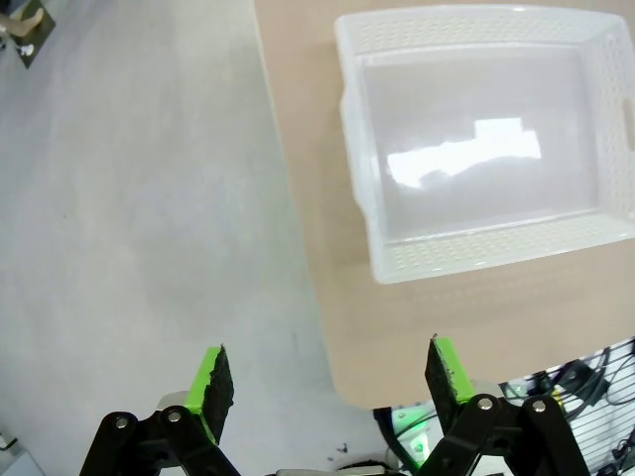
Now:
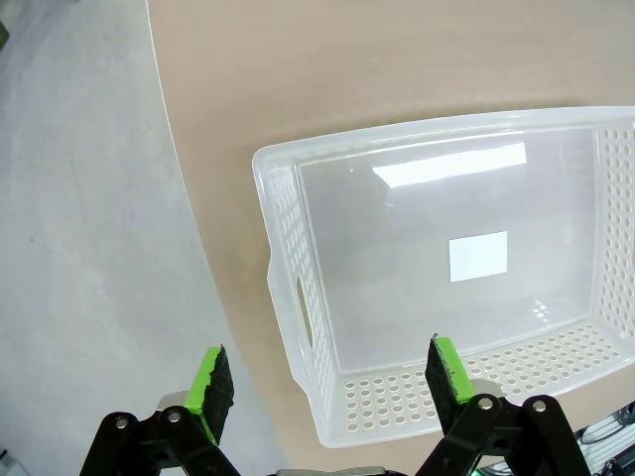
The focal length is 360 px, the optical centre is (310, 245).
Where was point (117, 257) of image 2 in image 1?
[151, 235]
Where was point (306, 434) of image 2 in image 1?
[353, 315]
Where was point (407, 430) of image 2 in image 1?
[453, 268]
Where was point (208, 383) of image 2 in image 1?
on the gripper
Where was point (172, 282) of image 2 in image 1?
[203, 260]
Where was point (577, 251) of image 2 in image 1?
[580, 147]
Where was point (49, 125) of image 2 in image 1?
[90, 108]
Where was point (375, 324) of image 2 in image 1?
[417, 192]
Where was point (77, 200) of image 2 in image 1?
[115, 180]
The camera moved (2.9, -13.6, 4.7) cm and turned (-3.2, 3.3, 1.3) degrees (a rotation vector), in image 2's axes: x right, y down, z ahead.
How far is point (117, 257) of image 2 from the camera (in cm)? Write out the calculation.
Same point in image 1: (151, 235)
Lens distortion: too large to triangulate
Depth by eye: about 118.9 cm
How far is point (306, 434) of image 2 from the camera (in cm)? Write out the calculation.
Same point in image 1: (353, 315)
Lens distortion: too large to triangulate
Depth by eye: about 32.2 cm
